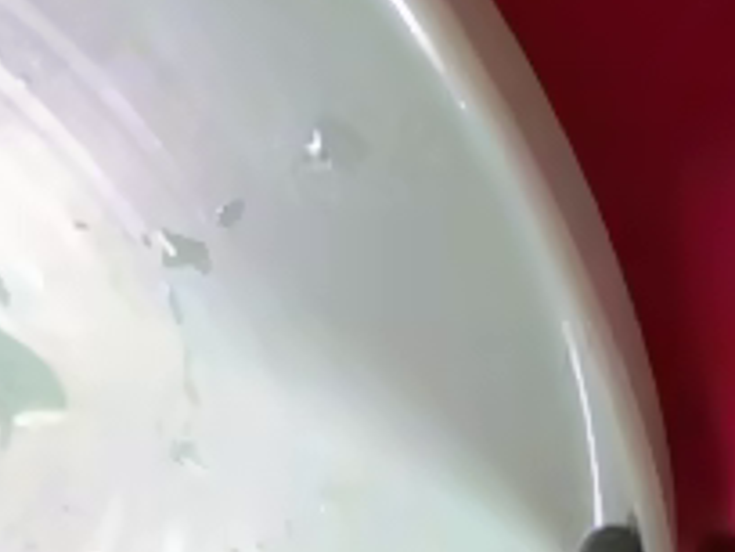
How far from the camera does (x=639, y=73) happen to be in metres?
0.092

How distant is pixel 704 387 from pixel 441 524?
0.095 ft

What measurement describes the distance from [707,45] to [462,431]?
44 millimetres

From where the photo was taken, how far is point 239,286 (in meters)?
0.117

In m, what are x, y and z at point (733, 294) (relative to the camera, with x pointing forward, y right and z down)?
(0.098, 0.031, 0.002)

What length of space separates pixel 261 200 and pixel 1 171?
28 millimetres

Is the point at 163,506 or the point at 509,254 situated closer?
the point at 509,254

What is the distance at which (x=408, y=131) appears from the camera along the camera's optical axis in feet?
0.332

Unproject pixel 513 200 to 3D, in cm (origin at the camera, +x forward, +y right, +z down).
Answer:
(10.0, 1.2, -0.6)

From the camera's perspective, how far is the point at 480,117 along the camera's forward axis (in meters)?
0.098

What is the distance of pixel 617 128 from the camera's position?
0.314ft

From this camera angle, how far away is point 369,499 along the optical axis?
120mm

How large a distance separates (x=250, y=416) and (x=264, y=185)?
2.5cm

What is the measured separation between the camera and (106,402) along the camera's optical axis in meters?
0.130

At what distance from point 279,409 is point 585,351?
3.3 centimetres

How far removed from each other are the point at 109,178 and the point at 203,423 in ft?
0.086

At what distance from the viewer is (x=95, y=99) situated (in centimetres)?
11.5

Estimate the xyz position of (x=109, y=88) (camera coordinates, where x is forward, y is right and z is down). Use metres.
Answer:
(0.114, -0.023, -0.017)

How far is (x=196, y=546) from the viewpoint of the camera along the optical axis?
134 mm
